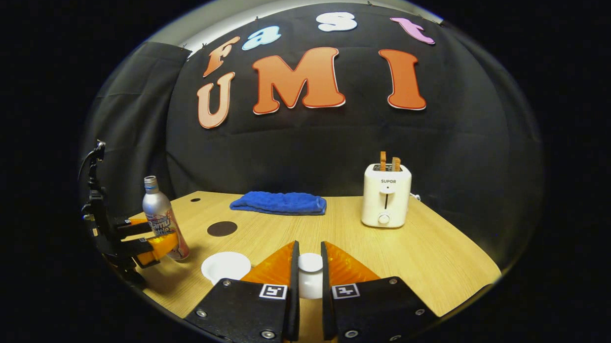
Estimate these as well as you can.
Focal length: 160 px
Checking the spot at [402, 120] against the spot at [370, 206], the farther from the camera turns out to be the spot at [402, 120].
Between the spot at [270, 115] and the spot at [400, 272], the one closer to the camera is the spot at [400, 272].
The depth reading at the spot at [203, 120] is 27.5in.
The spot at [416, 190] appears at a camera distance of 20.0in.
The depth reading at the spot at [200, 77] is 25.7in.
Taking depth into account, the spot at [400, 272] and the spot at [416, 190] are 17.3in apart.
